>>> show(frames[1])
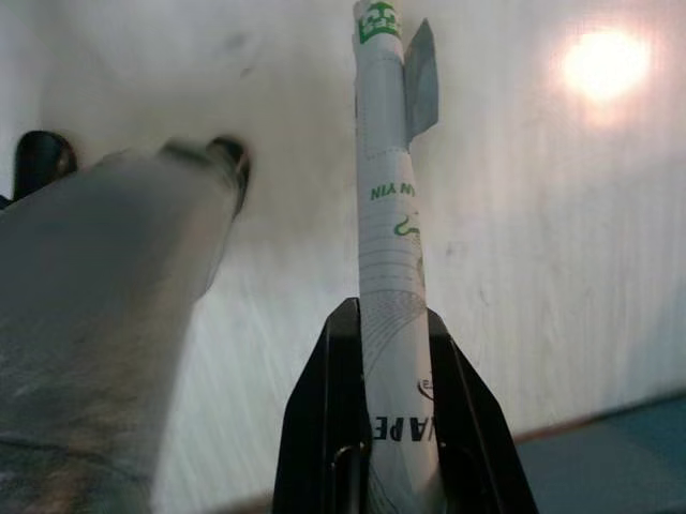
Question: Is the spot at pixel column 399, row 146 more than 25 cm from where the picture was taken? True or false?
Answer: False.

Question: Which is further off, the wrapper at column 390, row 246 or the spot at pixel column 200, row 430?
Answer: The spot at pixel column 200, row 430.

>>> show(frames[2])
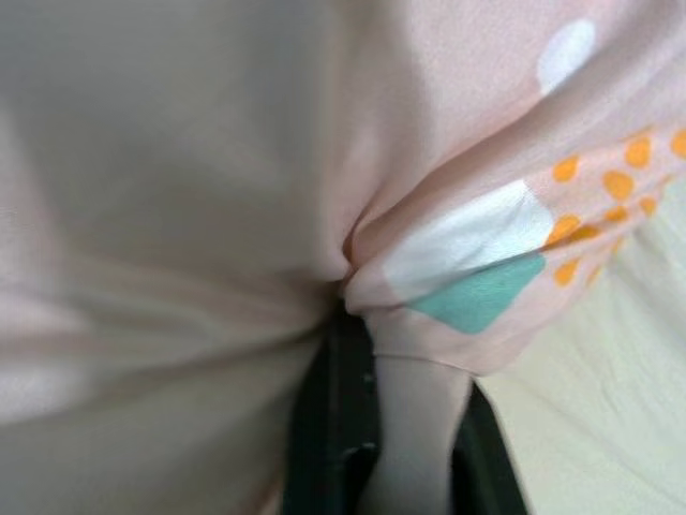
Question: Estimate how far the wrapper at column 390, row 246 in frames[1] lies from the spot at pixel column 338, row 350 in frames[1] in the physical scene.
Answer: Around 2.3 cm.

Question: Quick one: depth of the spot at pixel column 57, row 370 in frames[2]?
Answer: Around 7.7 cm.

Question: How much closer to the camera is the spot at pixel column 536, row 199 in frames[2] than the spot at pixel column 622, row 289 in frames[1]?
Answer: 63.9 cm.

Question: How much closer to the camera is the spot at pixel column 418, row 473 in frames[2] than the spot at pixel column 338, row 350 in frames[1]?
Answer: 2.0 cm.

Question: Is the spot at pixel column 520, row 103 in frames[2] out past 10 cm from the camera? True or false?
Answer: False.

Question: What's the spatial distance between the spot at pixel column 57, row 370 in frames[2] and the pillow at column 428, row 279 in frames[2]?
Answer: Around 6.8 cm.

